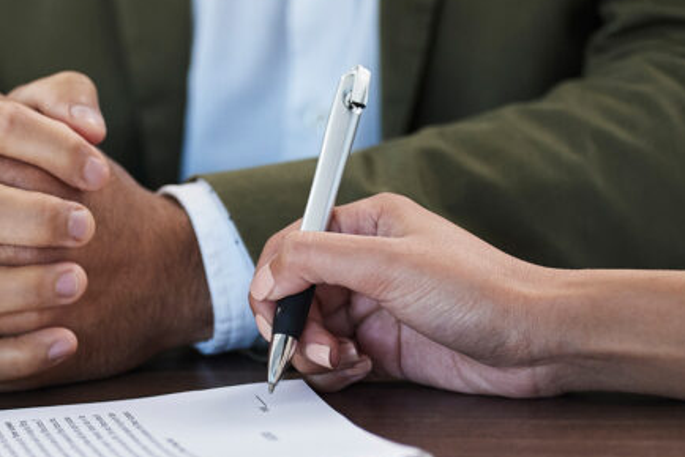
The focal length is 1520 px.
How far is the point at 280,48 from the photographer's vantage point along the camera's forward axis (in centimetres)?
135

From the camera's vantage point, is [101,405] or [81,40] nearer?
[101,405]

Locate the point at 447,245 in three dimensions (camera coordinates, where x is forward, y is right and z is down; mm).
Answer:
(782, 54, 9)

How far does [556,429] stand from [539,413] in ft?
0.11

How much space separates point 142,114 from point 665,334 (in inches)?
26.1

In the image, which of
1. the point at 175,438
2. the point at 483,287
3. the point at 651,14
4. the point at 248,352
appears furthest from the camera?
the point at 651,14

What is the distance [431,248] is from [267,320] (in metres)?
0.09

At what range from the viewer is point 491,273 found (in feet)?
2.55

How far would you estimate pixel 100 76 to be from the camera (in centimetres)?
133

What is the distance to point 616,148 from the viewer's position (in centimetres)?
101

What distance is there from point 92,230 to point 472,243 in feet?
0.68

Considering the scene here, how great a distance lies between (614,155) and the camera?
1.01 metres

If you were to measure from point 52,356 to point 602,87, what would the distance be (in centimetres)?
46

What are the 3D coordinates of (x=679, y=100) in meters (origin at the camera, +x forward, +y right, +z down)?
(1.06, 0.23, -0.09)

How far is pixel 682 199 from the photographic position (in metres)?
1.03

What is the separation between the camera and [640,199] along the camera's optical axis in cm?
101

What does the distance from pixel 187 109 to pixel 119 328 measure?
0.52 metres

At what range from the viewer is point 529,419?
73cm

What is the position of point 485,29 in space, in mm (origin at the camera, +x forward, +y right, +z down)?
(1249, 116, -162)

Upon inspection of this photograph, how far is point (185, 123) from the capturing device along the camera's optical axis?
1342 millimetres

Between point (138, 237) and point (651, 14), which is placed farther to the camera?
point (651, 14)

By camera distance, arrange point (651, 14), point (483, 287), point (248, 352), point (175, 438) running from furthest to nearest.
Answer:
point (651, 14), point (248, 352), point (483, 287), point (175, 438)

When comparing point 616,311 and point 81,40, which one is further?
point 81,40
